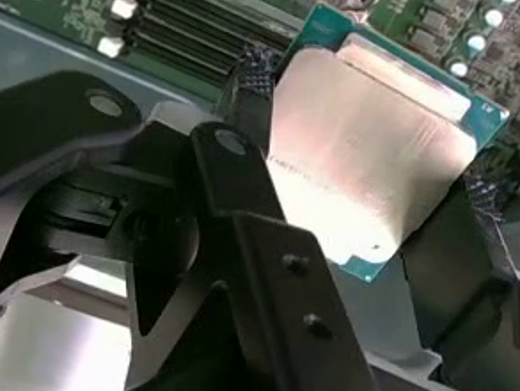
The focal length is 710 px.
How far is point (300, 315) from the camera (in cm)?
7.9
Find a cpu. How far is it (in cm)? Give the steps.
Position in the image: (366, 157)
Opposite edges: (272, 96), (442, 200)
Apparent size = sqrt((442 - 272)^2 + (200 - 96)^2) = 199 px
Actual size: about 4.2 cm
Depth = focal length * actual size / apparent size = 710 * 4.2 / 199 = 15.0 cm
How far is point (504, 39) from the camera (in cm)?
32.9
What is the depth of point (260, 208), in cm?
9.7
